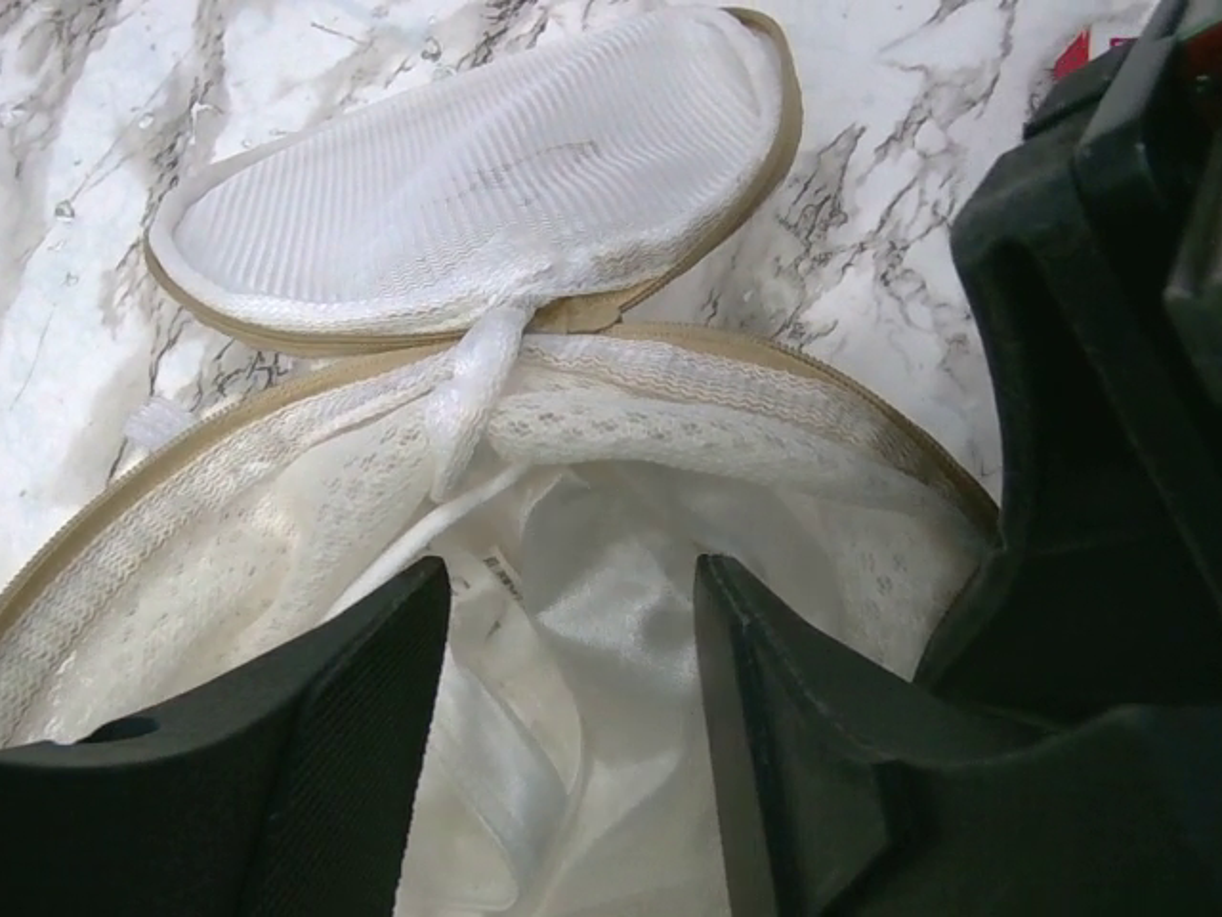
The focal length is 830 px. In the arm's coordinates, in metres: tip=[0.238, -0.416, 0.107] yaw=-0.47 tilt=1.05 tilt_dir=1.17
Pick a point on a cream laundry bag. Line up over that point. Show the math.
Cream laundry bag: at (550, 444)
Spot straight below the gripper: (572, 572)
Gap right in the image ≈ 0.001 m
Gap up in the image ≈ 0.018 m
Image right, in the arm's axes = (cos(yaw), sin(yaw)) = (cos(-0.47), sin(-0.47)) = (0.892, -0.453)
Image up, in the arm's axes = (-sin(yaw), cos(yaw)) = (0.453, 0.892)
Move = gap right × image right + gap up × image up = 0.001 × (0.892, -0.453) + 0.018 × (0.453, 0.892) = (0.009, 0.016) m
Target = tip + move = (0.238, -0.416) + (0.009, 0.016) = (0.247, -0.400) m
Distance to move = √(0.009² + 0.016²) = 0.018 m
Lined up to begin with (within 0.02 m)? 0.018 < 0.02, so yes
